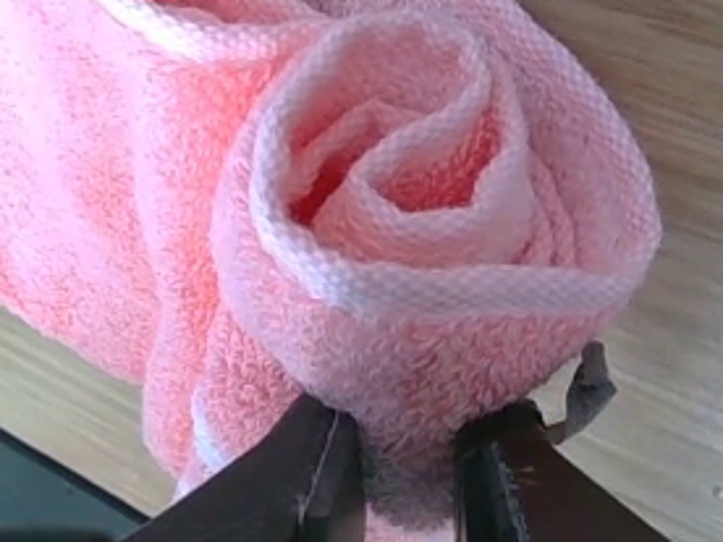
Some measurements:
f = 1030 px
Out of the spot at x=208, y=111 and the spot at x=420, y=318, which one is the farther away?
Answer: It would be the spot at x=208, y=111.
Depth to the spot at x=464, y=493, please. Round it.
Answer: Somewhere near 10 cm.
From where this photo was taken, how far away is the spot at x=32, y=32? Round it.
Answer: Roughly 17 cm.
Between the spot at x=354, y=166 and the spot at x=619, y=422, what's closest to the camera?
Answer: The spot at x=354, y=166 is nearer the lens.
